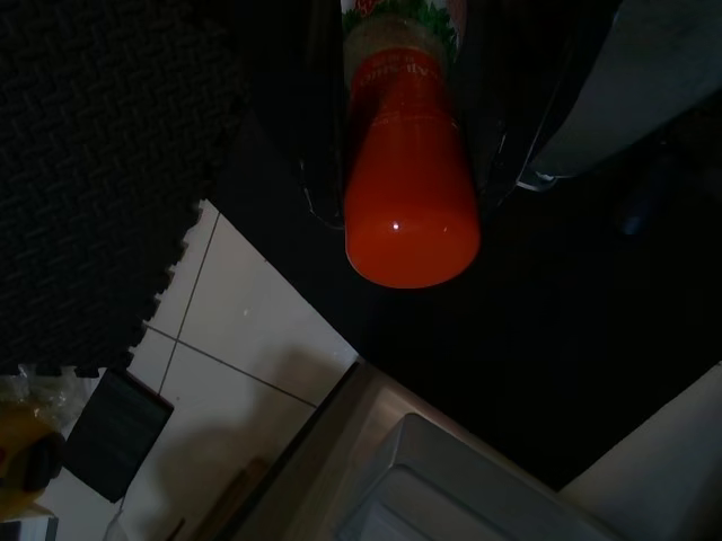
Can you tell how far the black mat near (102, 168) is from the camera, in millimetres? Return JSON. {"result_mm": 582}
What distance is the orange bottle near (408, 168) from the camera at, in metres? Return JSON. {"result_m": 0.070}
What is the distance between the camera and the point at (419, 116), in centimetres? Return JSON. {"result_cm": 7.4}
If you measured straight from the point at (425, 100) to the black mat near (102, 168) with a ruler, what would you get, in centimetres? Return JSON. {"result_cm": 62.4}
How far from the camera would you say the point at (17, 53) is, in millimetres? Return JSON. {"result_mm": 486}
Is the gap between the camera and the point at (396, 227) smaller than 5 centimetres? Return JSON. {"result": false}
